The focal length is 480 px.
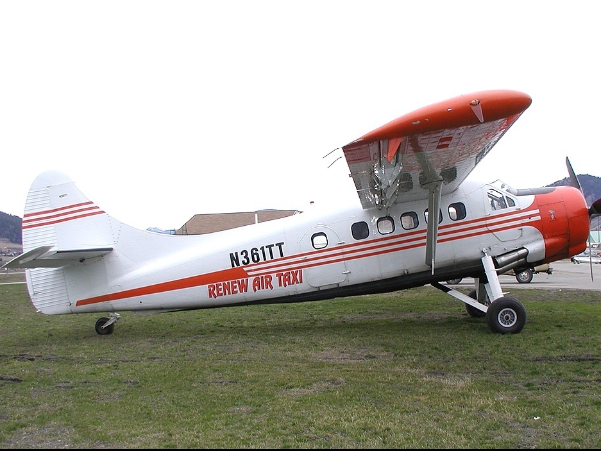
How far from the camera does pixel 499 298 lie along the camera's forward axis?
29.6 feet

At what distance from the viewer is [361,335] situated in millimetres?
9767

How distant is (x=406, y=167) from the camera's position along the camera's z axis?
8049 mm

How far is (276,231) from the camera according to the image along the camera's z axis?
10360mm

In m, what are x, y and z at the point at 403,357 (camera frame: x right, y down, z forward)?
(1.62, 2.07, 7.59)

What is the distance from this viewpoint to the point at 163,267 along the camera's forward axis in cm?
1040

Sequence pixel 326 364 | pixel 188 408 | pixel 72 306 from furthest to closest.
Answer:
pixel 72 306
pixel 326 364
pixel 188 408

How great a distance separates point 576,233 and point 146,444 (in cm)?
904

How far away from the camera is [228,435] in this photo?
4587mm

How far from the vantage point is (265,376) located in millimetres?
6775

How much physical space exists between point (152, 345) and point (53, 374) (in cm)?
231

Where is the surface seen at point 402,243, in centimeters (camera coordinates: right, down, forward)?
(211, 37, 996)

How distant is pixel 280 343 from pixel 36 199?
6.18 m

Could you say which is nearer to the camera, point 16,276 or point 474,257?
point 474,257

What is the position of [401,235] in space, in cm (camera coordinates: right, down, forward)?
(209, 20, 997)

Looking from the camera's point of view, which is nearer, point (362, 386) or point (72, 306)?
point (362, 386)

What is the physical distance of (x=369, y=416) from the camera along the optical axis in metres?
4.92

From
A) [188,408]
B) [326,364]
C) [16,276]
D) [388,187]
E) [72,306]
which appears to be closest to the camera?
[188,408]

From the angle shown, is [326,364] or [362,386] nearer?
[362,386]

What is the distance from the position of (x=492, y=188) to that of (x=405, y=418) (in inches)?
258

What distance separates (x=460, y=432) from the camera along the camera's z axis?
438 cm

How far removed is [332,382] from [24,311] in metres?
13.8

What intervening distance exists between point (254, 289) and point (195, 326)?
2346 mm
